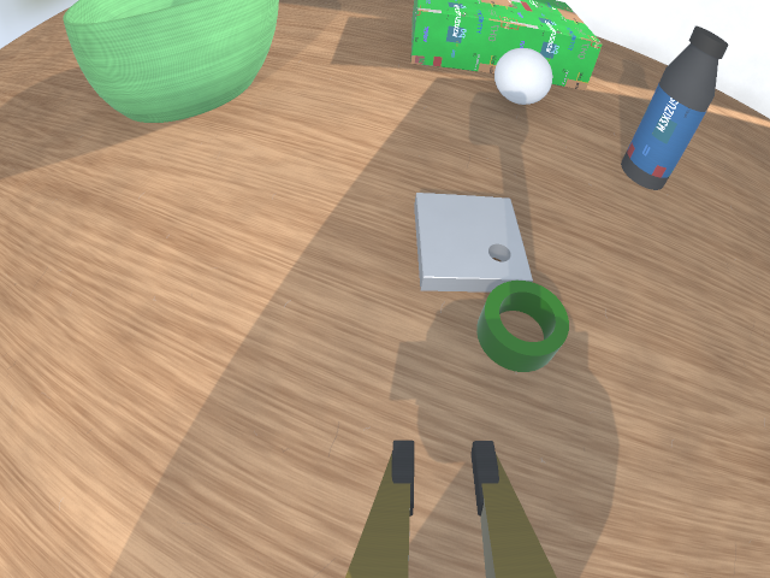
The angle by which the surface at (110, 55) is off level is 87 degrees.
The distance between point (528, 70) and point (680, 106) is 141 mm.
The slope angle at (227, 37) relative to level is 84 degrees.
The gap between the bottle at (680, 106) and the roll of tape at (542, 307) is 187 mm.
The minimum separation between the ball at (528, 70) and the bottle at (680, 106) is 92 mm.
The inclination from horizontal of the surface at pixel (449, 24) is 90 degrees.
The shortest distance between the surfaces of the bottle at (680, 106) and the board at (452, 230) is 143 mm.
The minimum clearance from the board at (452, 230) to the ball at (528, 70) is 146 mm.
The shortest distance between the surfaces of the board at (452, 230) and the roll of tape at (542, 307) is 5 mm.
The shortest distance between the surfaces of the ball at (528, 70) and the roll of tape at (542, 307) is 221 mm.
